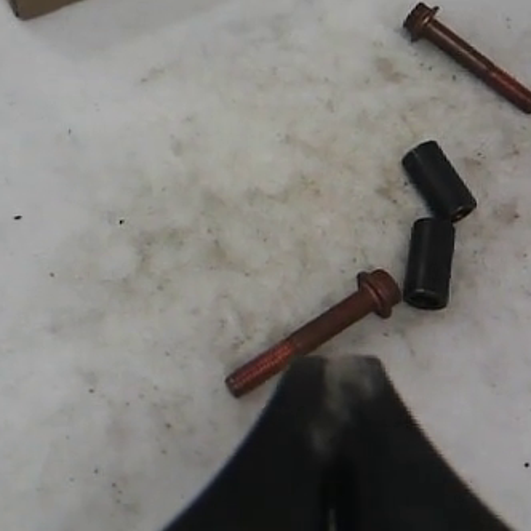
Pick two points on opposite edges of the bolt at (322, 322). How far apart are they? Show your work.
Physical size ≈ 7.2 cm
Opposite edges: (230, 373), (396, 282)
Apparent size = √((396 − 230)² + (373 − 282)²) = 189 px
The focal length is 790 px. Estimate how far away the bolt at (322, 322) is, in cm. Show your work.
Distance = focal length × physical size / apparent size = 790 × 7.2 / 189 = 30.1 cm
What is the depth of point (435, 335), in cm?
31.4
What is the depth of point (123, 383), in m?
0.282
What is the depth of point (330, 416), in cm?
9.6
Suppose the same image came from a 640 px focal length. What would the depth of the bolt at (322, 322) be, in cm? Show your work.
Distance = focal length × physical size / apparent size = 640 × 7.2 / 189 = 24.4 cm
